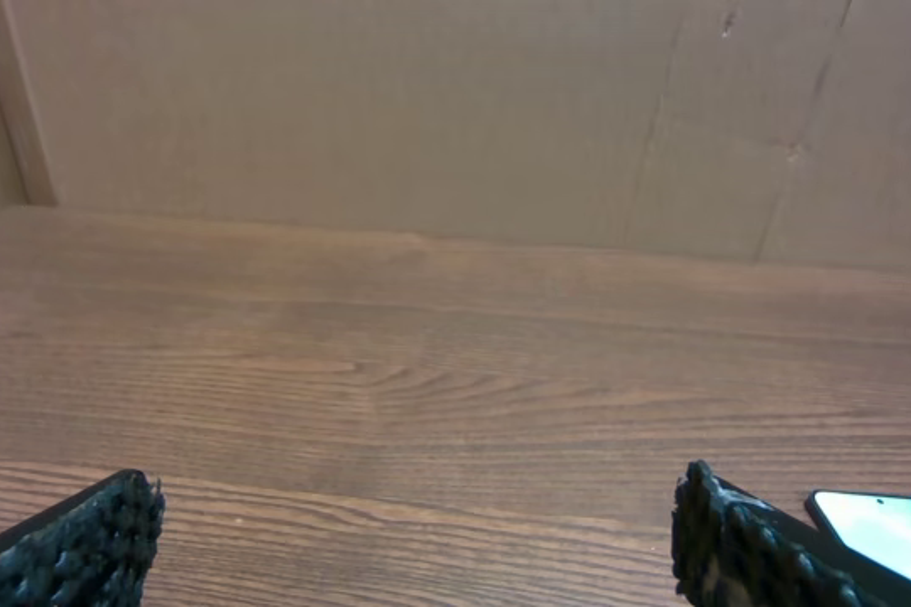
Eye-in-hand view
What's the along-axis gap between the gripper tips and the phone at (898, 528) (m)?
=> The approach depth from the fingertips to the phone at (898, 528) is about 0.141 meters.
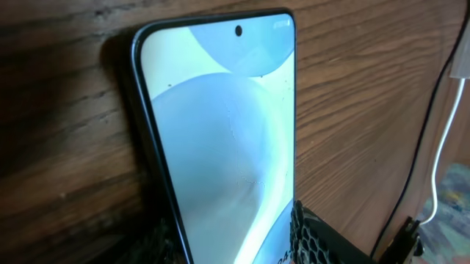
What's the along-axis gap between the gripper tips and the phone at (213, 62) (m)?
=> The approach depth from the fingertips to the phone at (213, 62) is about 0.005 meters.
